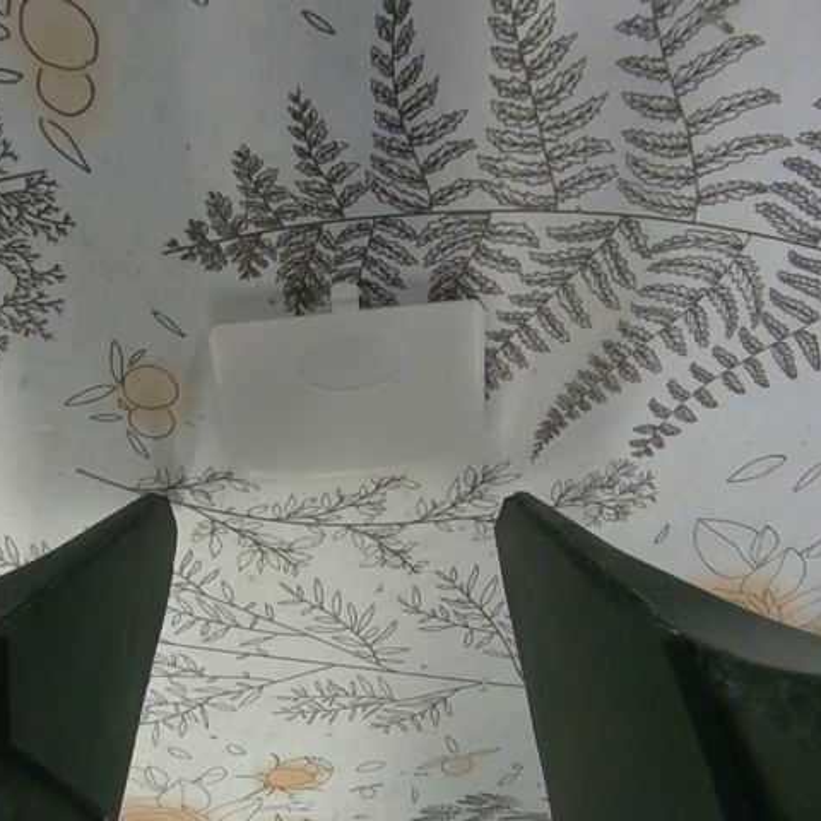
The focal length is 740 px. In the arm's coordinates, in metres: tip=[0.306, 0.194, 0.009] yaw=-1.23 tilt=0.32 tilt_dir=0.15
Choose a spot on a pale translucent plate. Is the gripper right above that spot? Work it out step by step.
Pale translucent plate: pixel (348, 385)
Spot straight below the gripper: (333, 489)
Error right in the image ≈ 0.002 m
Error up in the image ≈ 0.027 m
Image right, in the arm's axes = (cos(yaw), sin(yaw)) = (cos(-1.23), sin(-1.23)) = (0.334, -0.942)
Image up, in the arm's axes = (-sin(yaw), cos(yaw)) = (0.942, 0.334)
Move = error right × image right + error up × image up = 0.002 × (0.334, -0.942) + 0.027 × (0.942, 0.334) = (0.026, 0.007) m
Goal = tip + move = (0.306, 0.194) + (0.026, 0.007) = (0.332, 0.201) m
Length of the move = √(0.026² + 0.007²) = 0.027 m
Lined up (within 0.02 m)? 0.027 ≥ 0.02, so no
